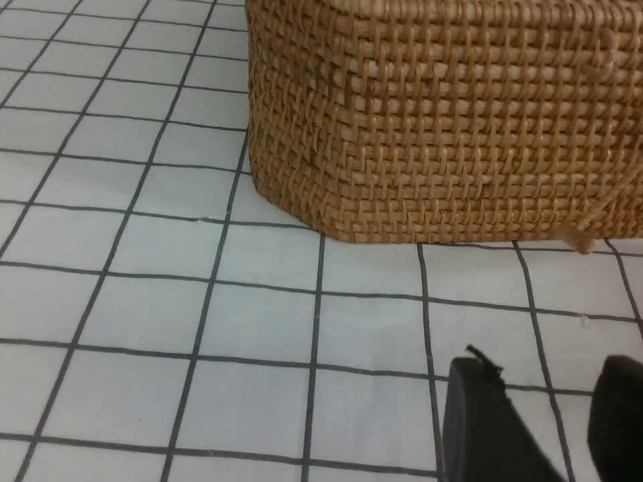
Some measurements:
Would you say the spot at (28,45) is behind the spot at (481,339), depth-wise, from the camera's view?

Yes.

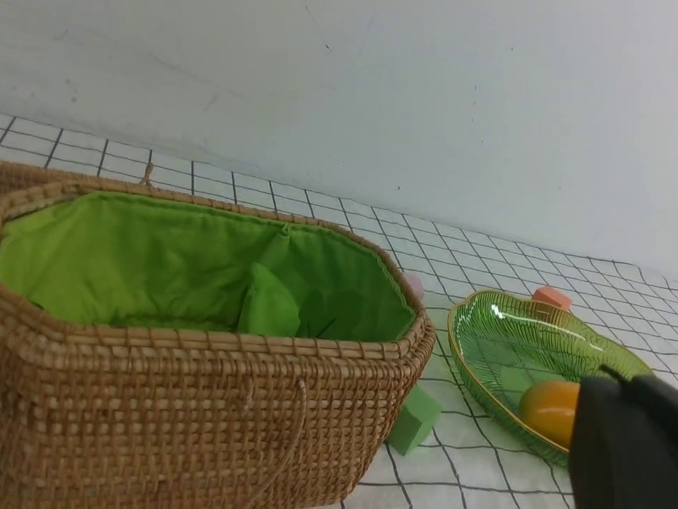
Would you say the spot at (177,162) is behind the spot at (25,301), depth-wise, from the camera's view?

Yes.

